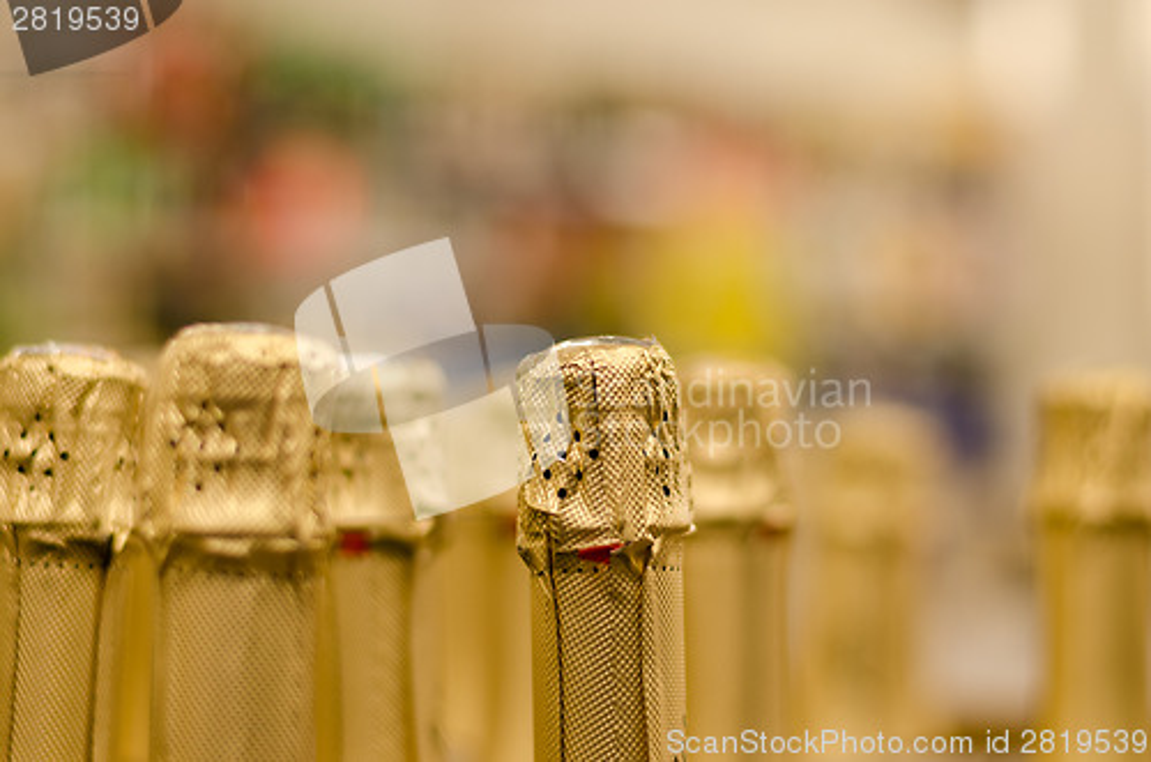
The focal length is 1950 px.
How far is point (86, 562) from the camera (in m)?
0.389
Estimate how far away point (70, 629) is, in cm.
38.8
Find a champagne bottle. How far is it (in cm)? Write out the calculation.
Location: (871, 572)
Edges: (852, 756), (880, 406)
Size in the image = √((880 − 852)² + (756 − 406)²) = 351 px
True size ≈ 11.5 cm
Distance from the camera = focal length × true size / size in the image = 1950 × 11.5 / 351 = 63.9 cm
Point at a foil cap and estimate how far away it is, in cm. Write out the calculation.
Location: (604, 445)
Edges: (595, 339), (611, 546)
Size in the image = √((611 − 595)² + (546 − 339)²) = 208 px
True size ≈ 4.0 cm
Distance from the camera = focal length × true size / size in the image = 1950 × 4.0 / 208 = 37.5 cm
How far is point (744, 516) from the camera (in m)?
0.458
